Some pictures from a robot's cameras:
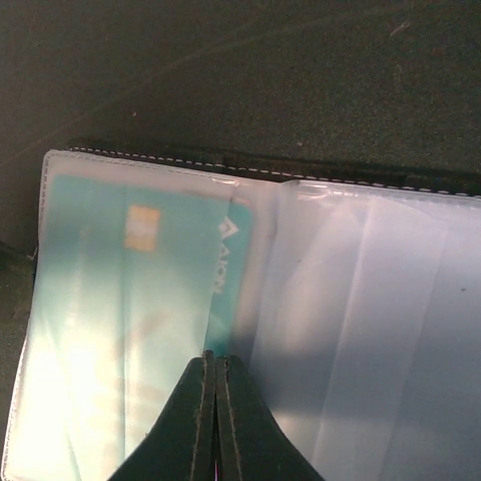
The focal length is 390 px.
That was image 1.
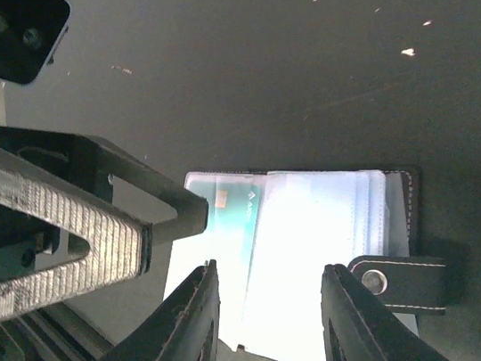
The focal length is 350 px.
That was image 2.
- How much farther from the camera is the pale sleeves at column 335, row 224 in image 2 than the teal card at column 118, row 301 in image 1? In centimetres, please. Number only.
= 6.9
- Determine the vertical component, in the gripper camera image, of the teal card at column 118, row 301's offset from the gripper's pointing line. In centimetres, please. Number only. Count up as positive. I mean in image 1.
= +1.3
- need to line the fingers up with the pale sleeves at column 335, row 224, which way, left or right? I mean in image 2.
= right
